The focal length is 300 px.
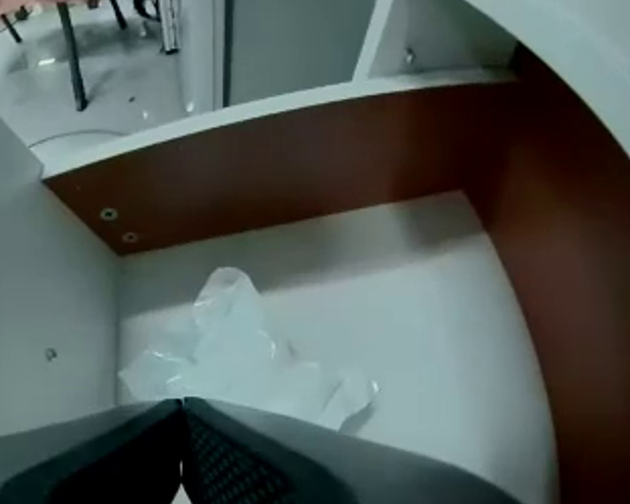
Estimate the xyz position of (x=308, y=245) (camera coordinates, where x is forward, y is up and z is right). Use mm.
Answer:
(222, 4, -4)

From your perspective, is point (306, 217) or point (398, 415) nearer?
point (398, 415)

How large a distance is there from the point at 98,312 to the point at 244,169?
5.16 inches

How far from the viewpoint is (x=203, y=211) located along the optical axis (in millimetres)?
187

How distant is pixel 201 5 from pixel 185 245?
0.364 meters

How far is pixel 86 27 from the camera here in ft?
2.860

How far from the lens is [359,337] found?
0.656 ft

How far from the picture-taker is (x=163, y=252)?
208 millimetres

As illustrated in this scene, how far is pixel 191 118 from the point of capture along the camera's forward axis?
0.134m

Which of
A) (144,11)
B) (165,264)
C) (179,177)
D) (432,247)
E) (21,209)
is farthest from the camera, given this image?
(144,11)

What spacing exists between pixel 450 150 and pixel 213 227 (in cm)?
16.7

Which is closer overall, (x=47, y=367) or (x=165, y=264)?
(x=47, y=367)

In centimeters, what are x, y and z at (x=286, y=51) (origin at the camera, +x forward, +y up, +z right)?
(46.8, 33.1, -2.4)

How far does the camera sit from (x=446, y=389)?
193mm

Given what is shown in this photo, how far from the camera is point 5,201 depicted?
8.7cm

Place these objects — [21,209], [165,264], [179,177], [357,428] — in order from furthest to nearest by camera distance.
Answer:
1. [165,264]
2. [357,428]
3. [179,177]
4. [21,209]

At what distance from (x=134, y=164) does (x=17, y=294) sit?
0.290ft

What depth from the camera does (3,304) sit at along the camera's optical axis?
8.0 centimetres

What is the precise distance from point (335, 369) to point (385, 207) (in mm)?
124

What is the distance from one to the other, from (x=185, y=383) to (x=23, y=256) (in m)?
0.119

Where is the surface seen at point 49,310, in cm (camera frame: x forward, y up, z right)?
(11.1, -3.1, -12.8)

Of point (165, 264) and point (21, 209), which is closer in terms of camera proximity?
point (21, 209)

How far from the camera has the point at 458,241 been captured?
23.9 cm
